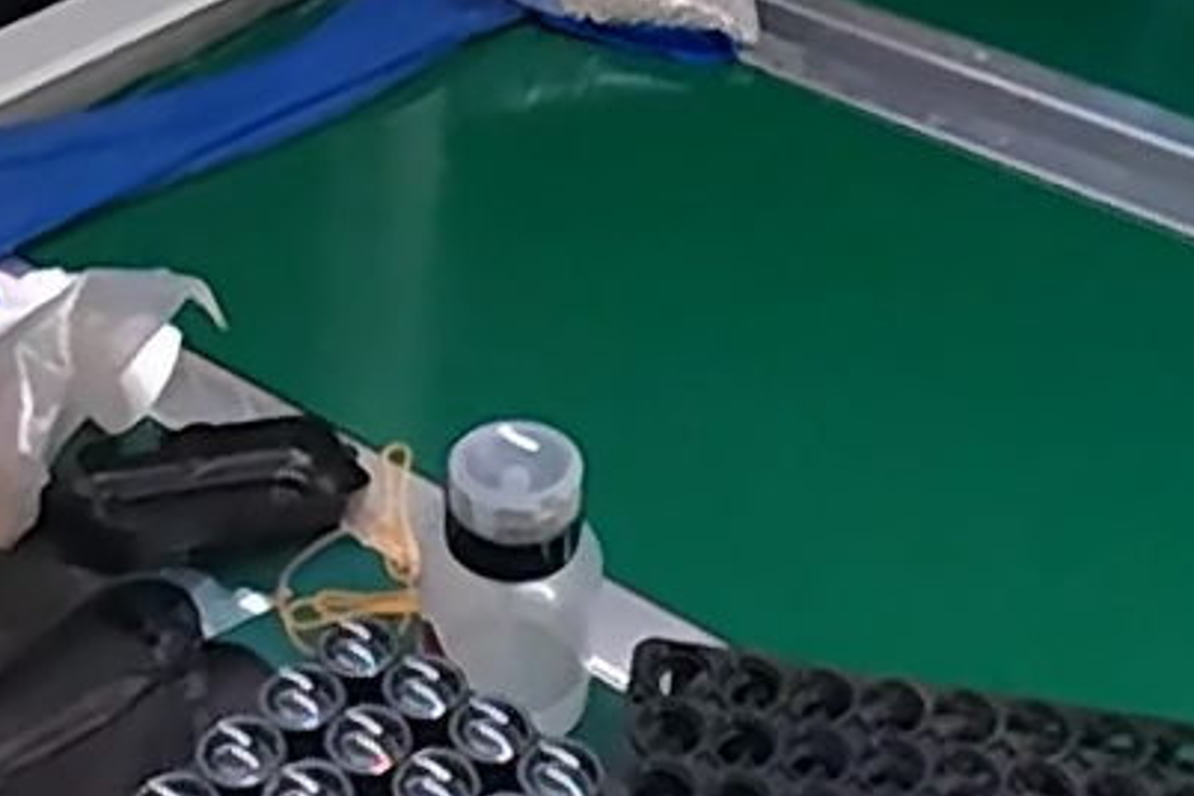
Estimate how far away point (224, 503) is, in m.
0.62
